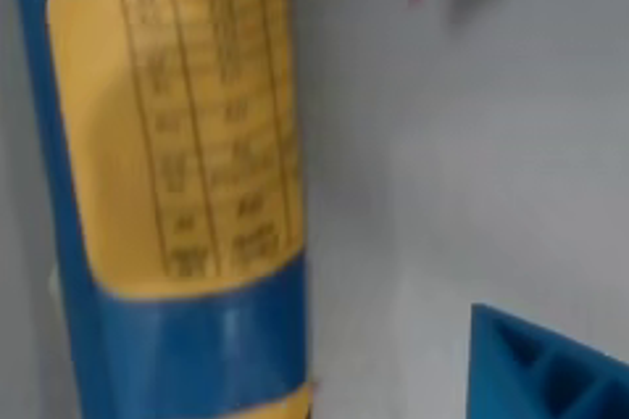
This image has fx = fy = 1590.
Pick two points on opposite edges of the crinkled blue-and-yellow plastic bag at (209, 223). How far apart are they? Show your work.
True size ≈ 3.7 cm
Opposite edges: (58, 242), (301, 212)
Size in pixels = sqrt((301 - 58)^2 + (242 - 212)^2) = 245 px
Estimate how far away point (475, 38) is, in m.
0.249
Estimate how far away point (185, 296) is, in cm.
23.5
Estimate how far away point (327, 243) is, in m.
0.263
